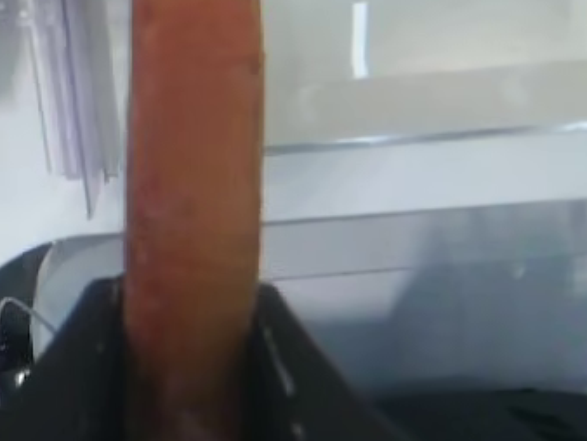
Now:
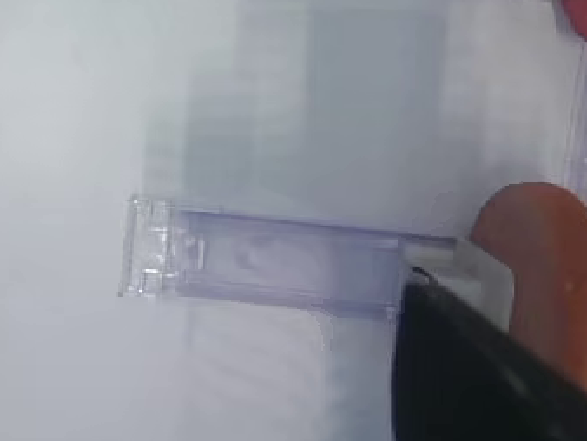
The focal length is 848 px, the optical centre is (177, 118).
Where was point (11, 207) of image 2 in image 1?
out of view
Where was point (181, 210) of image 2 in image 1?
out of view
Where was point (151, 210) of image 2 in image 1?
out of view
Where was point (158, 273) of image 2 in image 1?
out of view
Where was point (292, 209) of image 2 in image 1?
out of view
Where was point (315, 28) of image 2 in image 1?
out of view
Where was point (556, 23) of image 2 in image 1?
out of view
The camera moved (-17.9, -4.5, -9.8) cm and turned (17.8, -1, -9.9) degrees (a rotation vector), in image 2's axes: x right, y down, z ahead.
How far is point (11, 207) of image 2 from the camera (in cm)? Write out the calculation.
In image 1: out of view, so can't triangulate
Depth ≈ 33.2 cm
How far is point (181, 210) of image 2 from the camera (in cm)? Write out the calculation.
In image 1: out of view, so can't triangulate
Depth ≈ 33.0 cm
